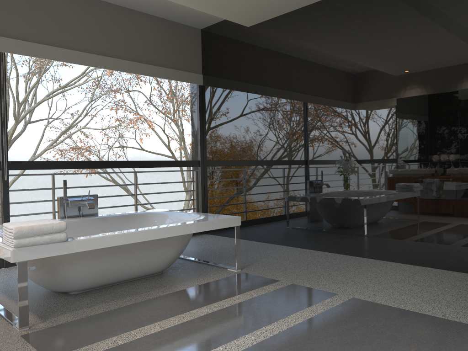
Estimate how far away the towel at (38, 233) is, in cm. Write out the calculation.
Edges: (2, 235), (66, 229)
Real size ≈ 41.2 cm
Apparent size = √((66 - 2)² + (235 - 229)²) = 64 px
Focal length ≈ 410 px
Distance = focal length · real size / apparent size = 410 · 41.2 / 64 = 263.9 cm
